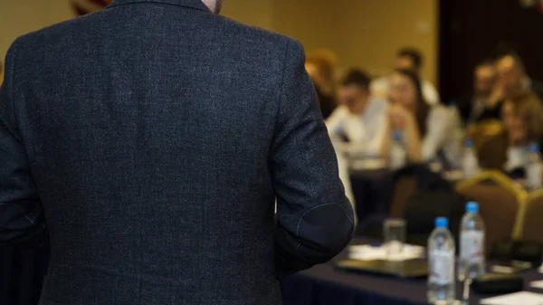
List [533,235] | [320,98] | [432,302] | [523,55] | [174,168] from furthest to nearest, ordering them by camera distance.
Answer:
1. [523,55]
2. [320,98]
3. [533,235]
4. [432,302]
5. [174,168]

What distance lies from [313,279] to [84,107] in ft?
4.89

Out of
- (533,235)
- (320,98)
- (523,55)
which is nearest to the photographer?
(533,235)

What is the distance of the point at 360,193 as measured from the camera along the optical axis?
643cm

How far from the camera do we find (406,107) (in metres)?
7.39

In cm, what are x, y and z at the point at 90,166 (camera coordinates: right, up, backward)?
(-33, -2, -160)

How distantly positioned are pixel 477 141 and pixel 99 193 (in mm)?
5650

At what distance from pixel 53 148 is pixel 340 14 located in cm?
1159

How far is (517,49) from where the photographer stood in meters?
12.2

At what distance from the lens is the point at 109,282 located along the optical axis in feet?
5.25

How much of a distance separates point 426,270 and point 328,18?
10.1 metres

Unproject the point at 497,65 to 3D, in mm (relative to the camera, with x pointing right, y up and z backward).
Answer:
(2342, 901, -9023)

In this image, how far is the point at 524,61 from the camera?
39.9ft

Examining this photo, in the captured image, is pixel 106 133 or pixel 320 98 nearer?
pixel 106 133

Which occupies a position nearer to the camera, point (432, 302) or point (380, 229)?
point (432, 302)

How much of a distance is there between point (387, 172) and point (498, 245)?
10.8ft

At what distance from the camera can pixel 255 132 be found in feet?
5.16

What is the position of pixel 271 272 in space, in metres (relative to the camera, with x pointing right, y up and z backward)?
(0.00, -0.23, -1.69)

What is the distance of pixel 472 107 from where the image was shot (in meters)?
10.4

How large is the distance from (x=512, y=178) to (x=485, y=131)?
90 centimetres

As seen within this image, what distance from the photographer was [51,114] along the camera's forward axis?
1.62m

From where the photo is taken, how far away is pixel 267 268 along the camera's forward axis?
1669mm

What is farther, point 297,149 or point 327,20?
point 327,20
